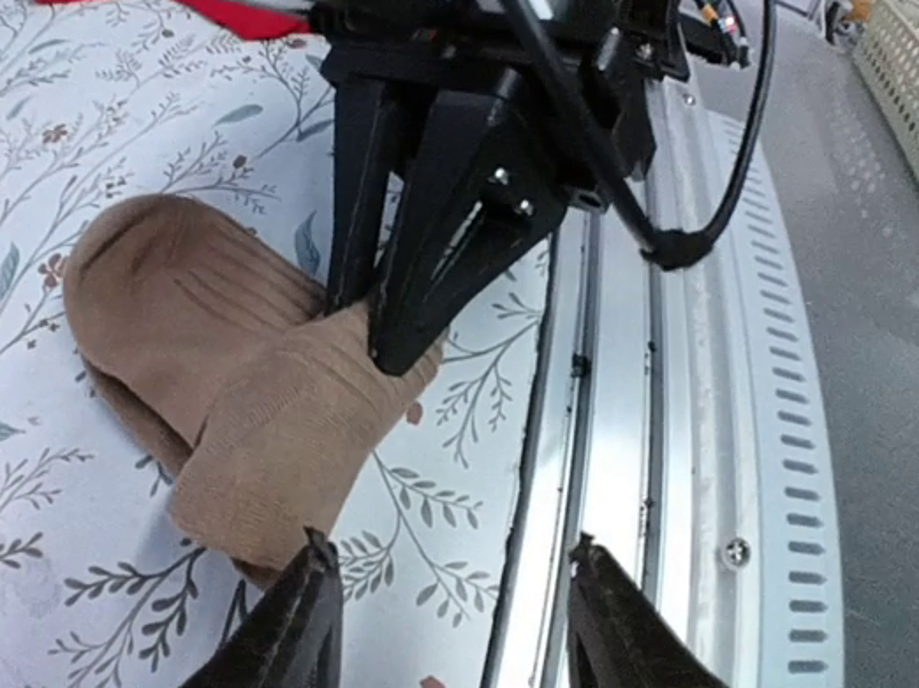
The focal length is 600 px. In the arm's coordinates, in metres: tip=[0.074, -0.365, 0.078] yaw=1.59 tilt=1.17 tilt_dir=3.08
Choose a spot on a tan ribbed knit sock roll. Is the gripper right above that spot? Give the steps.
Tan ribbed knit sock roll: pixel (303, 416)
Spot straight below the gripper: (405, 621)
Error right in the picture ≈ -0.031 m
Error up in the picture ≈ 0.042 m
Picture right, in the arm's axes = (cos(yaw), sin(yaw)) = (cos(1.59), sin(1.59)) = (-0.019, 1.000)
Picture up, in the arm's axes = (-sin(yaw), cos(yaw)) = (-1.000, -0.019)
Move = error right · picture right + error up · picture up = -0.031 · (-0.019, 1.000) + 0.042 · (-1.000, -0.019) = (-0.041, -0.032) m
New position = tip + move = (0.074, -0.365) + (-0.041, -0.032) = (0.033, -0.397) m
Distance to move = √((-0.041)² + (-0.032)²) = 0.052 m
Lined up (within 0.02 m)? 0.052 ≥ 0.02, so no
